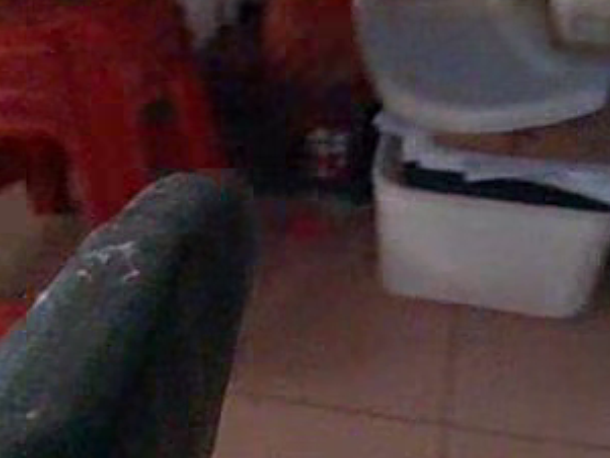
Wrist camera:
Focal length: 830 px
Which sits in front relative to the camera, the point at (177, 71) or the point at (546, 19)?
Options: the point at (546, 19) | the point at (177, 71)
the point at (177, 71)
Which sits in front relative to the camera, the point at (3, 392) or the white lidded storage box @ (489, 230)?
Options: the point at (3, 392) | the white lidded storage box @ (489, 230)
the point at (3, 392)
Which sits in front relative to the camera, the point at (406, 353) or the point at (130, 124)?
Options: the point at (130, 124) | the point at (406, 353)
the point at (130, 124)
